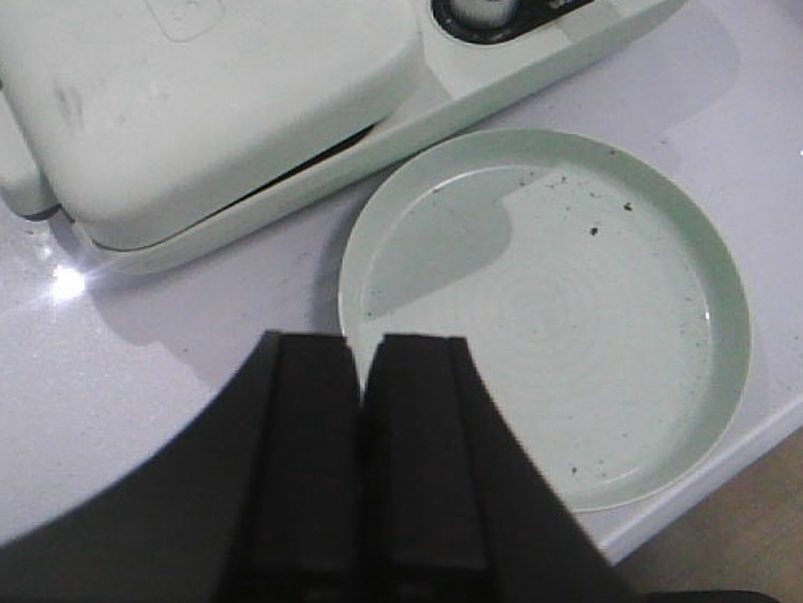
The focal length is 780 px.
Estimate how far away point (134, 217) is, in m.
0.30
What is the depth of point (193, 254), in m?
0.35
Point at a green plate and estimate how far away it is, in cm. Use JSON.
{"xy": [536, 244], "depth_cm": 38.8}
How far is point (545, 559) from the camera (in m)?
0.07
